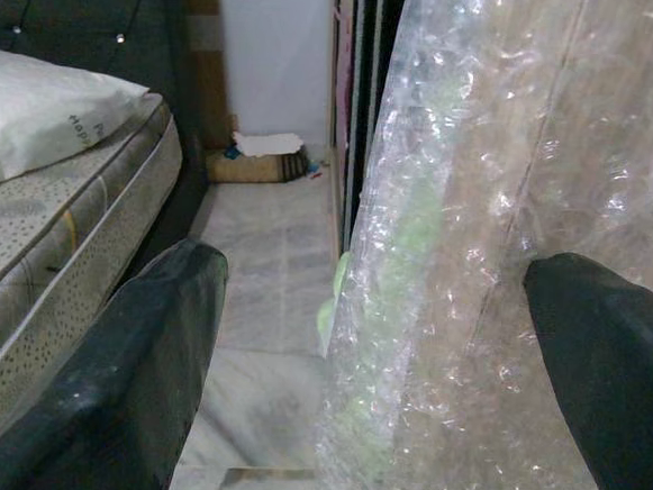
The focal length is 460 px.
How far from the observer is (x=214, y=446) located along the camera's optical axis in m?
0.875

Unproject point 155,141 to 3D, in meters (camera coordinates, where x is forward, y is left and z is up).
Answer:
(1.132, 0.417, 0.254)

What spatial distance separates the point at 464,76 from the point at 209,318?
0.067 metres

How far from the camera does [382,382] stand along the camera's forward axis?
0.130 meters

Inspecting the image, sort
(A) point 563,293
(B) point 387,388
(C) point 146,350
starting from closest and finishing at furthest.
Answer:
(C) point 146,350 < (A) point 563,293 < (B) point 387,388

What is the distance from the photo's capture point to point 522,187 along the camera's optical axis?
0.089 metres

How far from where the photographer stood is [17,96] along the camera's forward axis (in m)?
0.897

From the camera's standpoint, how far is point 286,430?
2.946ft

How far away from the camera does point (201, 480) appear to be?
83.0cm

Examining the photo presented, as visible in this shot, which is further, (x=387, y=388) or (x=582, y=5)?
(x=387, y=388)

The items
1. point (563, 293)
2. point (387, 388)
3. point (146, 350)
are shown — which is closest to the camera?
point (146, 350)

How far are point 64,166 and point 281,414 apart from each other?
2.151 feet

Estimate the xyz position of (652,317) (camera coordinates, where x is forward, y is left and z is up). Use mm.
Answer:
(66, -48, -11)

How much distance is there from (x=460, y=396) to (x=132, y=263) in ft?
3.249

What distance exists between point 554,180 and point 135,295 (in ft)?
0.258

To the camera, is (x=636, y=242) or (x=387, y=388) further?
(x=387, y=388)

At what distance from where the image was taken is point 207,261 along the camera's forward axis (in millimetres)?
86

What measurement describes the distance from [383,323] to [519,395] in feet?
0.125

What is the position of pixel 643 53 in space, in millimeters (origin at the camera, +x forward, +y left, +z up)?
(80, -57, 34)

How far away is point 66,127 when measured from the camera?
0.925 meters

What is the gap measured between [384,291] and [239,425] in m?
0.874

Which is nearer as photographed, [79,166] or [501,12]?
[501,12]

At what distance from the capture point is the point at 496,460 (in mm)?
126
